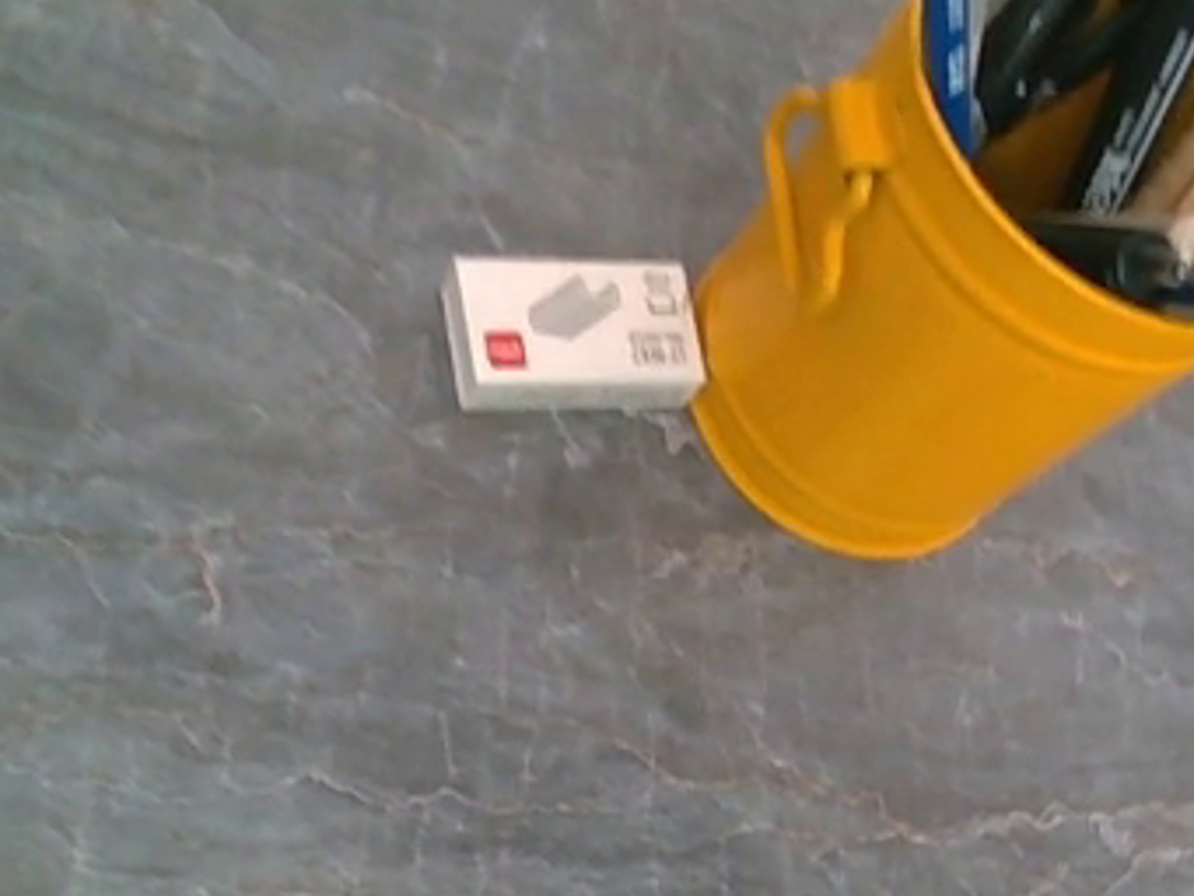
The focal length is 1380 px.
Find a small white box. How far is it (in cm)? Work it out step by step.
Location: (547, 334)
Opposite edges: (450, 336), (695, 331)
Apparent size = √((695 − 450)² + (336 − 331)²) = 245 px
Actual size ≈ 5.6 cm
Distance = focal length × actual size / apparent size = 1380 × 5.6 / 245 = 31.5 cm
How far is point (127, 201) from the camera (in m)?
0.293
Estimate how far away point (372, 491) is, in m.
0.293
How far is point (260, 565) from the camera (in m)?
0.279
